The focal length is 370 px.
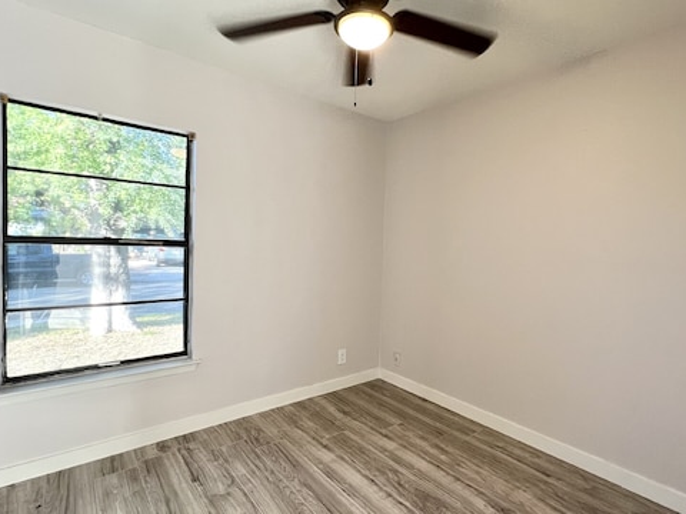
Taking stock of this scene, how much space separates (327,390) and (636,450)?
2.25 metres

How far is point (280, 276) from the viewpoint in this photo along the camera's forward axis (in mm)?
3013

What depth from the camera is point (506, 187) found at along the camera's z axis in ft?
8.37

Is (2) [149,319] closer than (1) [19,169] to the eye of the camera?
No

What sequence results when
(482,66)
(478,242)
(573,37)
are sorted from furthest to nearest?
1. (478,242)
2. (482,66)
3. (573,37)

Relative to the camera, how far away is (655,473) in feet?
5.96

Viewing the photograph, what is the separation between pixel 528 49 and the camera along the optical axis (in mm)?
2067

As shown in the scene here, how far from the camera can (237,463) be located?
229cm

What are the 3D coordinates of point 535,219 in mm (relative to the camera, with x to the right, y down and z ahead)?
(1302, -255, 2372)

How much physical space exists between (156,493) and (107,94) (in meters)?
2.22

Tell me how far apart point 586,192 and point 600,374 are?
1097mm

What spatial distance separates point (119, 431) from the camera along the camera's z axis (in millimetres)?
2429

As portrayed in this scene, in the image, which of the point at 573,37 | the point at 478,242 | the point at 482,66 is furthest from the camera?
the point at 478,242

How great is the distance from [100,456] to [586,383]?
294 centimetres

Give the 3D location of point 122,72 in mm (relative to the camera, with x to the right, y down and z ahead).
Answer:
(-1285, -1095, 2352)

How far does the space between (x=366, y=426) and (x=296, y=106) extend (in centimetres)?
251

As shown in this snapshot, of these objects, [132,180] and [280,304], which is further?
[280,304]

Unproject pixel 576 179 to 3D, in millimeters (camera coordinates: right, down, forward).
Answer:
(1453, -482, 2153)

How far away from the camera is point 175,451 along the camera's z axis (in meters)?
2.43

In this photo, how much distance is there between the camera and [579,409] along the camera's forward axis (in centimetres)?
214

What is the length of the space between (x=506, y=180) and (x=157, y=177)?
2364 millimetres

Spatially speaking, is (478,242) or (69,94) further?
(478,242)

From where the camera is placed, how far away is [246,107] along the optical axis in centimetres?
278
